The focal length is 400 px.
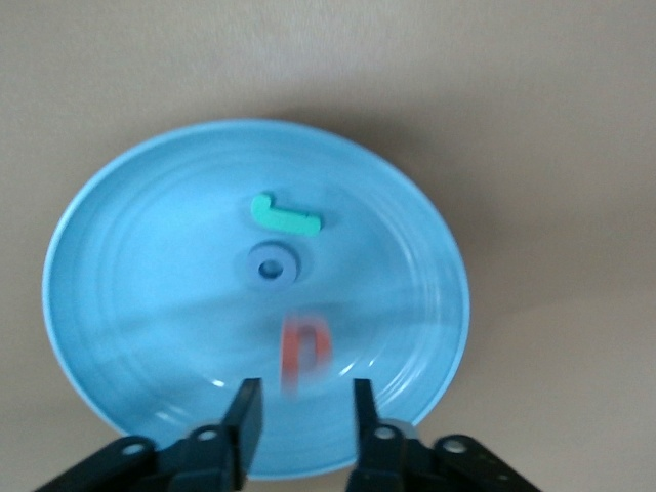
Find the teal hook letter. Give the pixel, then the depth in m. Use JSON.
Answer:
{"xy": [285, 217], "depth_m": 0.181}

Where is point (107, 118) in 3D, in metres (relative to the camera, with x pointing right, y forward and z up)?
(-0.097, 0.171, 0.057)

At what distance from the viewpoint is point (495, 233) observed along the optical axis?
201 millimetres

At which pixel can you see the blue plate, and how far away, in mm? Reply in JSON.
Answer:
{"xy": [133, 287], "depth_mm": 195}

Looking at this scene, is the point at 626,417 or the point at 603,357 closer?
the point at 603,357

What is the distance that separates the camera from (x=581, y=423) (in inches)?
10.09

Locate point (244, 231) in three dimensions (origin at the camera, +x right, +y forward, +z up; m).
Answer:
(-0.041, 0.189, 0.009)

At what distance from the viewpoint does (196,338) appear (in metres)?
0.211

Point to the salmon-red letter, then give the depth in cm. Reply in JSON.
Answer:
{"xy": [304, 354], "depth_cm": 21.6}

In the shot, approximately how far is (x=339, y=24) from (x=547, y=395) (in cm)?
24.0

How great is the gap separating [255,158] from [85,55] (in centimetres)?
7.9

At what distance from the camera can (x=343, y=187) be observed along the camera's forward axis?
0.177m

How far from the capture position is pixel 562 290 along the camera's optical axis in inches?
8.51

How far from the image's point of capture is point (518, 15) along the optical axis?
16.3 centimetres

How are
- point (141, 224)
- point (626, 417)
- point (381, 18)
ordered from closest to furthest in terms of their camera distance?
point (381, 18)
point (141, 224)
point (626, 417)

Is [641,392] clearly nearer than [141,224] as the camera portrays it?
No

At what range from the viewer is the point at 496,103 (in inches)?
6.93

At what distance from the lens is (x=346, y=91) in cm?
17.1

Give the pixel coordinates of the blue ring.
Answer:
(271,269)

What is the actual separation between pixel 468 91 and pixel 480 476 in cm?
14.9
